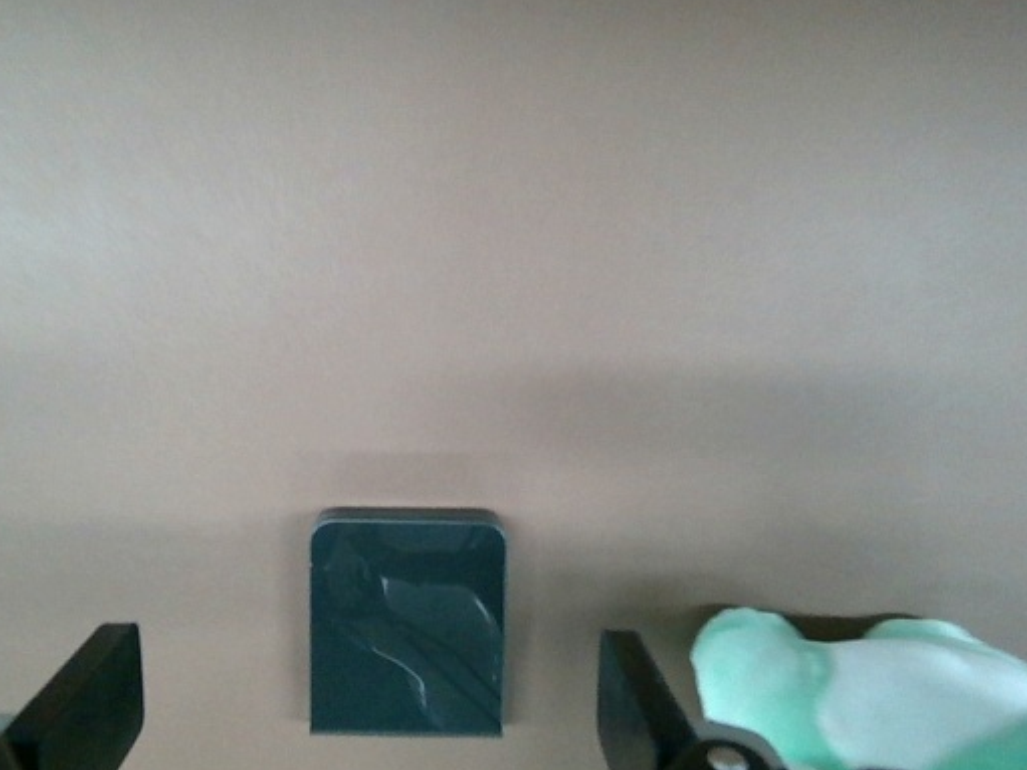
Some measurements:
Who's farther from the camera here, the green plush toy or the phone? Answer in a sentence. The phone is farther.
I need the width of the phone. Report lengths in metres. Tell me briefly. Just about 0.072 m.
